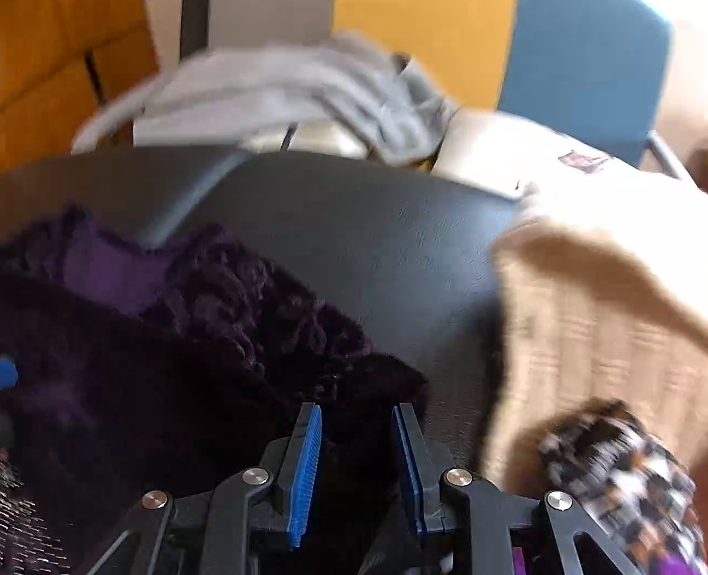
The distance from the camera to the spot at [477, 154] is 0.47 m.
The range from the camera to the spot at [543, 509] is 0.06 m.
In the real scene, the spot at [426, 312] and the spot at [477, 154] are separated by 0.38 m, point to point.
